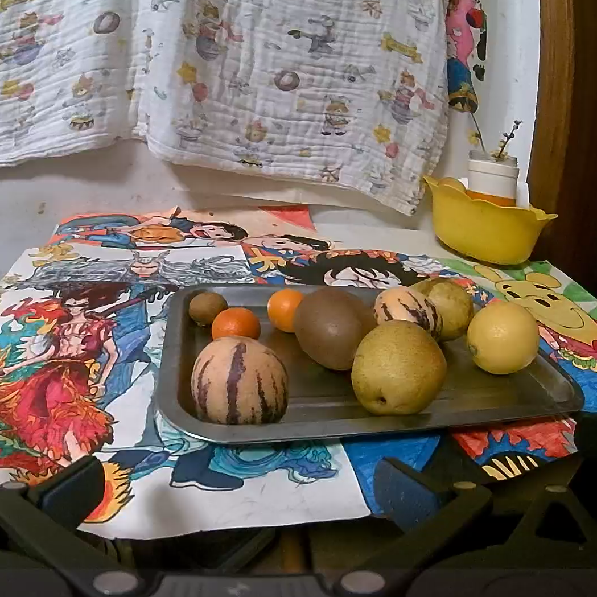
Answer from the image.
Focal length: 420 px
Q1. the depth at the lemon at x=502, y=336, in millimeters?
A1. Roughly 261 millimeters

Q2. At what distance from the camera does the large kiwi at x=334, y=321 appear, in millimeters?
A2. Roughly 261 millimeters

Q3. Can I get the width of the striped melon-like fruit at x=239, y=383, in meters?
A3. Roughly 0.049 meters

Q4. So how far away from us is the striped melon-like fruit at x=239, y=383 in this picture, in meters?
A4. Roughly 0.202 meters

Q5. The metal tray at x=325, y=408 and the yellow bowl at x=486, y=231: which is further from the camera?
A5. The yellow bowl

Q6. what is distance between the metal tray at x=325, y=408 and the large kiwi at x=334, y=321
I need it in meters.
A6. Roughly 0.057 meters

